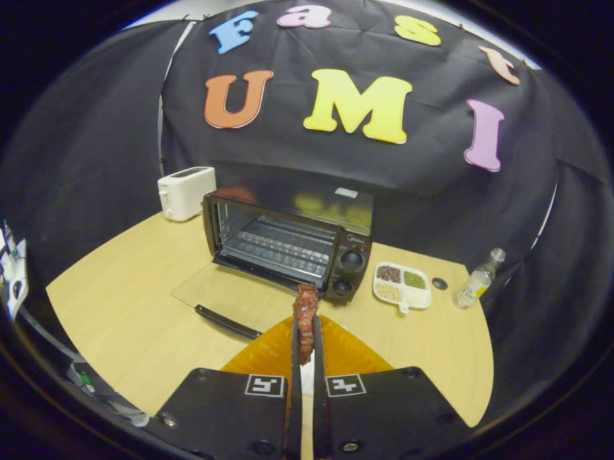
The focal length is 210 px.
How far does the camera sit from the orange plate at [269, 354] in centimeters? Answer in a sentence.
Answer: Measured from the camera, the orange plate at [269, 354] is 8.6 cm away.
How far from the toaster oven at [289, 241] is the orange plate at [269, 354] in centimeters? Answer in a sentence.
Answer: The actual distance between the orange plate at [269, 354] and the toaster oven at [289, 241] is close to 46.8 cm.
The toaster oven at [289, 241] is how far from the camera in centimeters? Answer in a sentence.
Answer: In camera coordinates, the toaster oven at [289, 241] has a depth of 55.2 cm.
depth from camera for pixel [208, 200]
Report lengths in centimeters. Answer in a sentence.
Answer: Pixel [208, 200] sits 39.9 cm from the camera.
Length of the straight line joining pixel [285, 201] and pixel [150, 249] in centimeters? Answer in a sentence.
Answer: The distance of pixel [285, 201] from pixel [150, 249] is about 45.7 cm.
Camera distance of pixel [245, 258] in centimeters? Answer in a sentence.
Answer: Pixel [245, 258] sits 47.6 cm from the camera.
Less than 100 cm from the camera: is that where pixel [150, 249] is?
Answer: Yes
